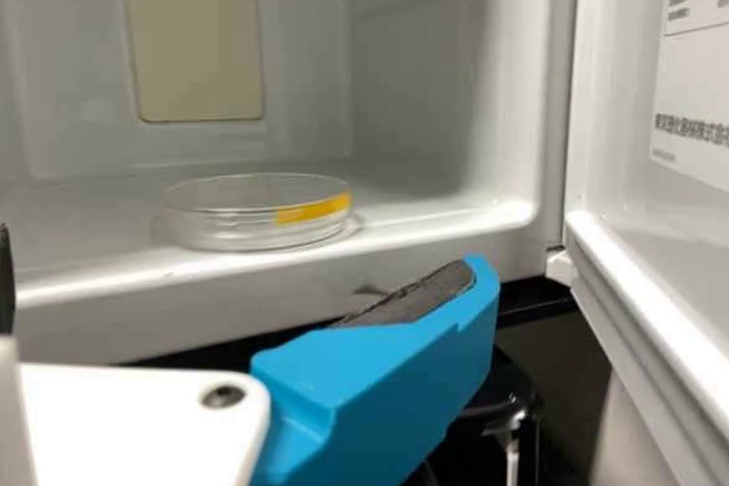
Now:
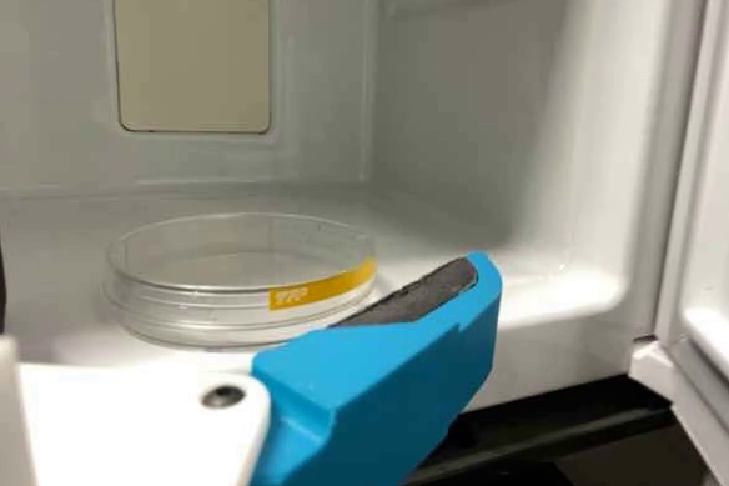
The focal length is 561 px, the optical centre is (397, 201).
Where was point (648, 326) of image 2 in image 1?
[557, 237]
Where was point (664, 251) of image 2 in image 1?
[564, 181]
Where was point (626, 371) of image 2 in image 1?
[543, 273]
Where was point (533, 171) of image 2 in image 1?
[473, 131]
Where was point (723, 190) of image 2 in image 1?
[594, 130]
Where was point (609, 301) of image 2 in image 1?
[526, 220]
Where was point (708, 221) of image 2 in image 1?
[586, 153]
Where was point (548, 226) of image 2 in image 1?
[484, 172]
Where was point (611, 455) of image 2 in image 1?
[536, 336]
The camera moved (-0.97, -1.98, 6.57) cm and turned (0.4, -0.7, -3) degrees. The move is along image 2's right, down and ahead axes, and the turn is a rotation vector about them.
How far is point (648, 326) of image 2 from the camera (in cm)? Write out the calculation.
Same point in image 1: (557, 237)
Lens distortion: small
Without the rotation = (557, 237) rotated by (-0.4, 0.7, 3) degrees = (562, 250)
Shift in x = 562 - 648 = -86 px
Pixels from centre = 562 - 397 = 165 px
Depth = (focal length · move right - pixels from centre · move ahead) / shift = (561 · (-0.97) - 165 · 6.57) / (-86) = (-544.17 - 1084.05) / (-86) = -1628.22 / (-86) = 18.9 cm
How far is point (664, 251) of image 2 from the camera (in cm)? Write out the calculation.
Same point in image 1: (564, 181)
Lens distortion: small
Without the rotation = (564, 181) rotated by (-0.4, 0.7, 3) degrees = (572, 194)
Shift in x = 572 - 664 = -92 px
Pixels from centre = 572 - 397 = 175 px
Depth = (focal length · move right - pixels from centre · move ahead) / shift = (561 · (-0.97) - 175 · 6.57) / (-92) = (-544.17 - 1149.75) / (-92) = -1693.92 / (-92) = 18.4 cm
